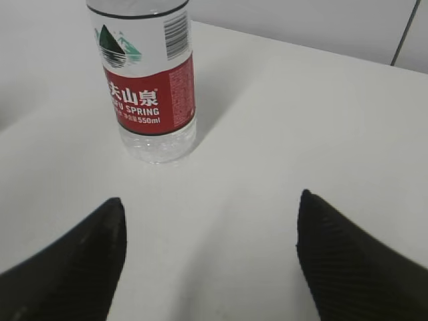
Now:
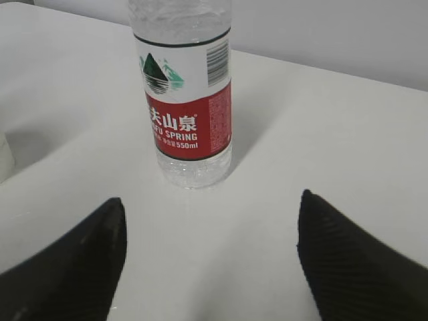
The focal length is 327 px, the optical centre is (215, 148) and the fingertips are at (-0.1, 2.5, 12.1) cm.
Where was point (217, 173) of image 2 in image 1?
[182, 147]
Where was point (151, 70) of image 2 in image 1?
[107, 43]
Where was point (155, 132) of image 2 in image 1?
[116, 107]
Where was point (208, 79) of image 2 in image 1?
[167, 53]
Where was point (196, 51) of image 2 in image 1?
[153, 23]
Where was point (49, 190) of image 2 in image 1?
[7, 168]
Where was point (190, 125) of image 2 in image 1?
[151, 99]
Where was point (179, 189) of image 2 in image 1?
[144, 164]
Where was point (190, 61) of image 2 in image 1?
[147, 34]
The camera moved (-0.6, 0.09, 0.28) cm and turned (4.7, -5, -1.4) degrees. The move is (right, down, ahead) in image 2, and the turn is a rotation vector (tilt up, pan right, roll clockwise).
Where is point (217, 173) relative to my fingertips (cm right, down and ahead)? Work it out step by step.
Same point in image 1: (182, 147)
Lens distortion: small
Without the rotation = (182, 147) rotated by (-4.7, 5, 1.4) degrees = (210, 173)
Shift in x = 210 - 217 = -7 px, too small to triangulate
Estimated depth ≈ 27.7 cm
Right of the camera = (x - centre x) · depth / focal length = (217 - 215) · 27.7 / 327 = 0.2 cm
Down from the camera = (y - centre y) · depth / focal length = (173 - 148) · 27.7 / 327 = 2.1 cm
Offset = (right, down, depth) - fingertips = (0.2, 2.1, 27.7) - (-0.1, 2.5, 12.1) = (0.3, -0.4, 15.6) cm
Between the fingers? no
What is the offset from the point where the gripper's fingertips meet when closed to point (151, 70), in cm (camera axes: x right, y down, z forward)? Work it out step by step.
Same point in image 1: (107, 43)
Lens distortion: small
Without the rotation = (107, 43) rotated by (-4.7, 5, 1.4) degrees = (142, 72)
Shift in x = 142 - 151 = -9 px, too small to triangulate
Estimated depth ≈ 21.6 cm
Right of the camera = (x - centre x) · depth / focal length = (151 - 215) · 21.6 / 327 = -4.2 cm
Down from the camera = (y - centre y) · depth / focal length = (70 - 148) · 21.6 / 327 = -5.2 cm
Offset = (right, down, depth) - fingertips = (-4.2, -5.2, 21.6) - (-0.1, 2.5, 12.1) = (-4.1, -7.7, 9.5) cm
Between the fingers? no
